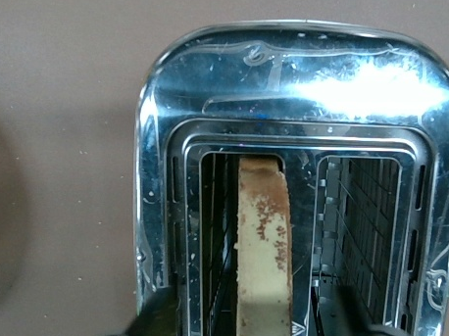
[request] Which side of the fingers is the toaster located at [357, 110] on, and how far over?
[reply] right 4 cm
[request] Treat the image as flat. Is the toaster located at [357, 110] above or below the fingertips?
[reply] above
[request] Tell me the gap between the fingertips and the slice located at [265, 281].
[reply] about 4 cm
